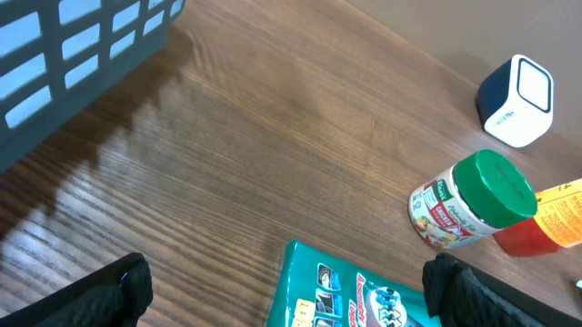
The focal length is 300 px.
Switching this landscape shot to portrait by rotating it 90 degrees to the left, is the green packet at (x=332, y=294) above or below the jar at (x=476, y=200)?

Below.

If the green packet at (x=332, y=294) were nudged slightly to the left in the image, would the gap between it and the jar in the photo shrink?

No.

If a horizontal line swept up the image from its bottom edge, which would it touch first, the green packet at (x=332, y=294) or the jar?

The green packet.

